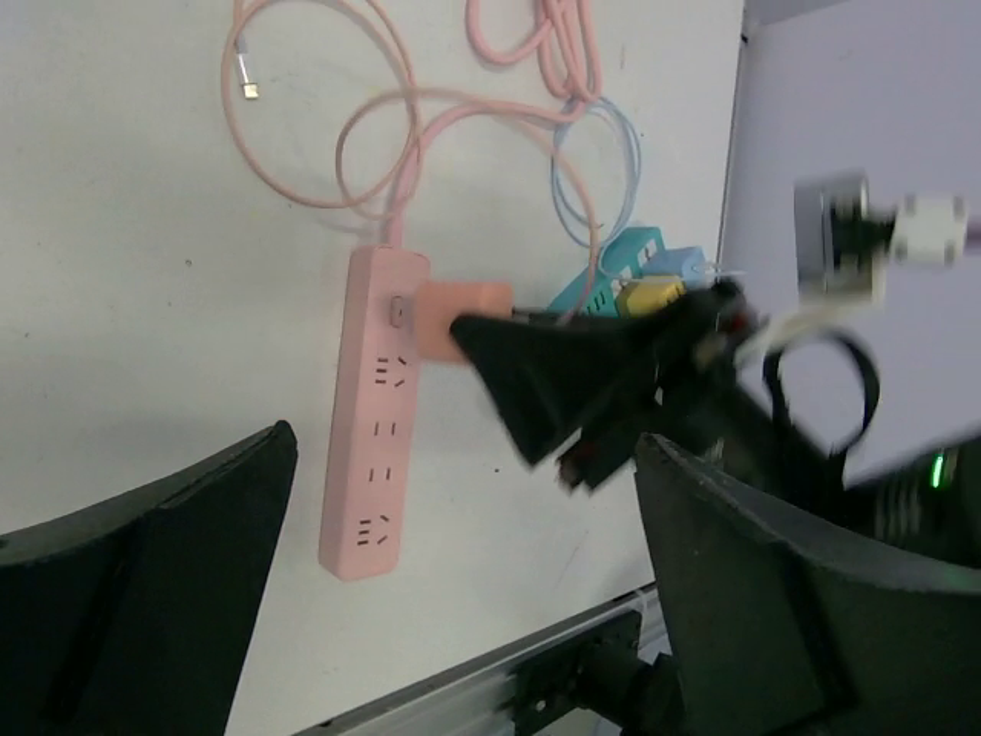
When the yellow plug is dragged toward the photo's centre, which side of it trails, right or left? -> right
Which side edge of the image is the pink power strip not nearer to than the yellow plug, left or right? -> right
